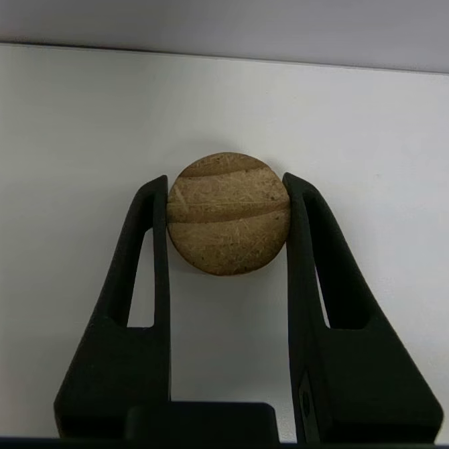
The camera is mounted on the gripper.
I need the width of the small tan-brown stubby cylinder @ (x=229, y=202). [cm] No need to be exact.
3 centimeters
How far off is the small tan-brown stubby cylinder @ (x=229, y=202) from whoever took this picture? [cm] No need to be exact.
10 centimeters
